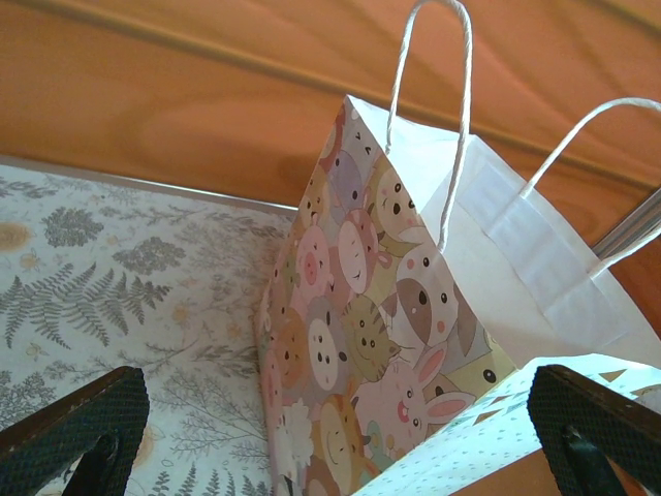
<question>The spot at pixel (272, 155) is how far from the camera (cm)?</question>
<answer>57.4 centimetres</answer>
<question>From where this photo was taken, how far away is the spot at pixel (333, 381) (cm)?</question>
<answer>25.6 centimetres</answer>
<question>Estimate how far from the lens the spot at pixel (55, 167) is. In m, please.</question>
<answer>0.496 metres</answer>
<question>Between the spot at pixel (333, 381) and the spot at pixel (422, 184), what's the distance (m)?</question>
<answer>0.165 metres</answer>
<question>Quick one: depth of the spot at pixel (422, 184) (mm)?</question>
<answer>319 millimetres</answer>
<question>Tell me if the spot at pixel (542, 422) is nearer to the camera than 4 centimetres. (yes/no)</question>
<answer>no</answer>
